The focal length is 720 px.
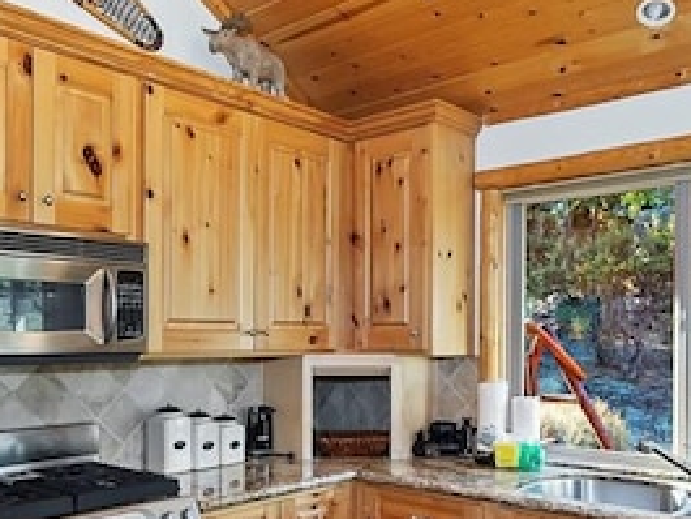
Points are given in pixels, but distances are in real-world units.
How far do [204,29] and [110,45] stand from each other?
0.84m

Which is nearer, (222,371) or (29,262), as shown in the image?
(29,262)

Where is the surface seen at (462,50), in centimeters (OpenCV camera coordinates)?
(49, -86, 316)

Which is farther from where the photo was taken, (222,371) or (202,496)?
(222,371)

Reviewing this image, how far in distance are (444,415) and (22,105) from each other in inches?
91.1

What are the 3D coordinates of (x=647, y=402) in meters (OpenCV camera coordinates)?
(1.29, 0.63, 3.07)

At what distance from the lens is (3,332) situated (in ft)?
7.01

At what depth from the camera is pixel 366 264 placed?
3395mm

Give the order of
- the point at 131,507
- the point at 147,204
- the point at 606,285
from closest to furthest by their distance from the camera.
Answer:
the point at 131,507 → the point at 147,204 → the point at 606,285

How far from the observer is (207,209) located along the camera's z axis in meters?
2.84

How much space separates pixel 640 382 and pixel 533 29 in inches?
60.2

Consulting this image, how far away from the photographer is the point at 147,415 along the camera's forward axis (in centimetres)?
296

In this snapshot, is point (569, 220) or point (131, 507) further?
point (569, 220)

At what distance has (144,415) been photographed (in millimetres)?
2954

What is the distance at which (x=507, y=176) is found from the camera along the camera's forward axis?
3399 millimetres

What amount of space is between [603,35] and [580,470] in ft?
5.75

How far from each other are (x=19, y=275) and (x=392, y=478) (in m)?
1.59

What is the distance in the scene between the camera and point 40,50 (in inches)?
93.8

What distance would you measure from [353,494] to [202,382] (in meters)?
0.84

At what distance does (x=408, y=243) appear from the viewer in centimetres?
330

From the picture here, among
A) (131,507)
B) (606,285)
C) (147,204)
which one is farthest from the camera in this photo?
(606,285)

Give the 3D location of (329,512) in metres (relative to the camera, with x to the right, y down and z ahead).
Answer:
(-0.07, 1.04, 2.86)

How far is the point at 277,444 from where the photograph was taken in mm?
3299
